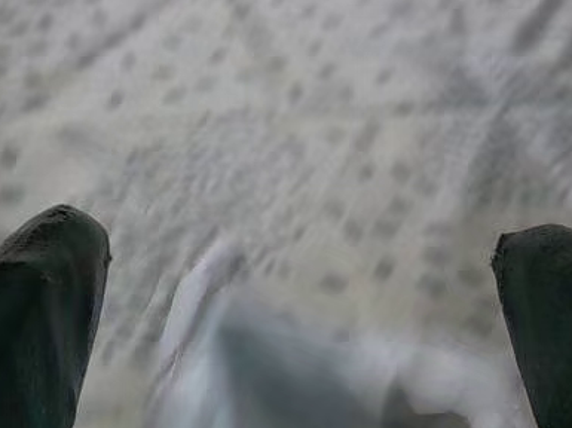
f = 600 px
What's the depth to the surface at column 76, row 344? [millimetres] Around 86 millimetres
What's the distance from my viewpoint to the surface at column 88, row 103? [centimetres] Around 21.2 centimetres
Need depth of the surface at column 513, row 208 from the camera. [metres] Around 0.217 metres
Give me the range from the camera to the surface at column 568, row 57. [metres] Around 0.292 metres
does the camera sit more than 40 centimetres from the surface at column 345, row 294 No
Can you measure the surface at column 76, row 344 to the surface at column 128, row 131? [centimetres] Around 13.2 centimetres
